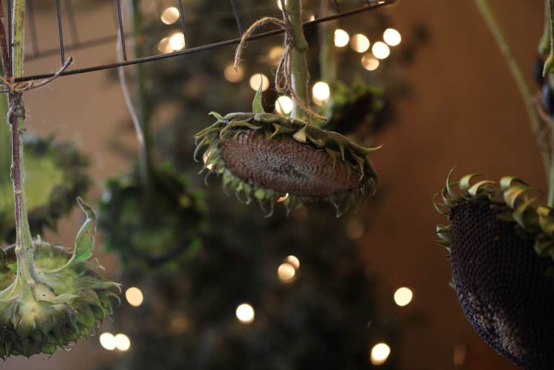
What would you say the width of the hanging plant at (152, 220) is, in mm? Tell me briefly.
About 129 mm across.
Which is the more distant of the green leaf at (258, 99) and the hanging plant at (152, 220)? Tell me briefly.
I'd go with the hanging plant.
Please determine how far apart the green leaf at (258, 99) and the hanging plant at (152, 220) are. [mm] Tell me briefly.
Roughly 464 mm in a straight line.
